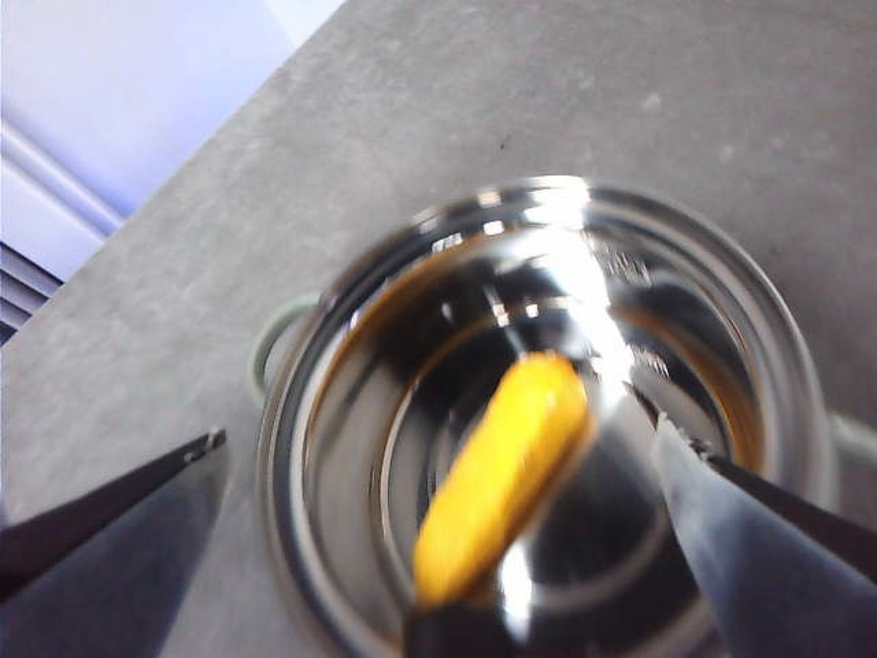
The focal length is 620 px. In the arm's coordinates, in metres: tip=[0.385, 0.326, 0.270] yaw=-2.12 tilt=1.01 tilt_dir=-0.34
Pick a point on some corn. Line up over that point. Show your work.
Corn: pixel (504, 473)
Where the gripper would land: (577, 612)
Offset right in the picture ≈ -0.024 m
Offset up in the picture ≈ 0.057 m
Picture right, in the arm's axes = (cos(yaw), sin(yaw)) = (cos(-2.12), sin(-2.12)) = (-0.522, -0.853)
Picture up, in the arm's axes = (-sin(yaw), cos(yaw)) = (0.853, -0.522)
Move = offset right × picture right + offset up × picture up = -0.024 × (-0.522, -0.853) + 0.057 × (0.853, -0.522) = (0.061, -0.009) m
New position = tip + move = (0.385, 0.326) + (0.061, -0.009) = (0.446, 0.317) m
Length of the move = √(0.061² + (-0.009)²) = 0.062 m
Lined up before the move (within 0.02 m)? 0.062 ≥ 0.02, so no
